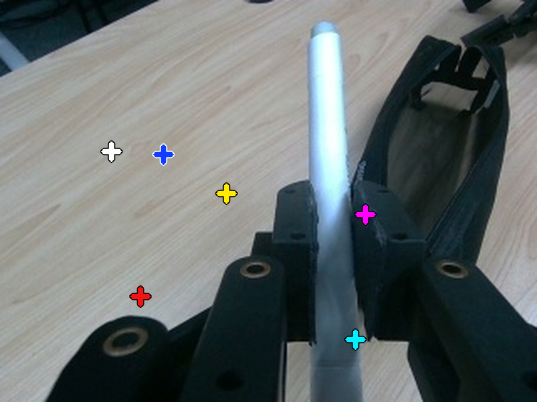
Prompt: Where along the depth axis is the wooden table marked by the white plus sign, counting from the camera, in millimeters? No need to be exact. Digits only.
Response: 316

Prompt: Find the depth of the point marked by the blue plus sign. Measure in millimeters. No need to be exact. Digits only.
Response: 308

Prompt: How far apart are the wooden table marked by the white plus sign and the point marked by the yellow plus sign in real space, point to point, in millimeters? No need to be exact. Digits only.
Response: 112

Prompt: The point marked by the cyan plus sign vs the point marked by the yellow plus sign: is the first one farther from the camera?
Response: no

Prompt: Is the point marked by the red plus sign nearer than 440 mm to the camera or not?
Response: yes

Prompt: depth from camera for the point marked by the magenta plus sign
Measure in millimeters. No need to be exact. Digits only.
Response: 90

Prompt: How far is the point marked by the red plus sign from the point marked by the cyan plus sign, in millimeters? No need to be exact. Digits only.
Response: 185

